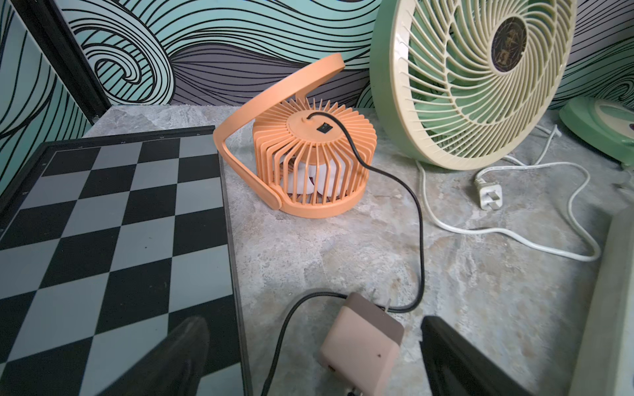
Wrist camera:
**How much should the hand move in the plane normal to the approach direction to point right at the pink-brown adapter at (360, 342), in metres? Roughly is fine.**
Shift 0.03 m right and 0.05 m down.

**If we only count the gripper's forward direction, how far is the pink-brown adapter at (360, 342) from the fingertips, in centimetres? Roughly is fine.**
It's 2 cm.

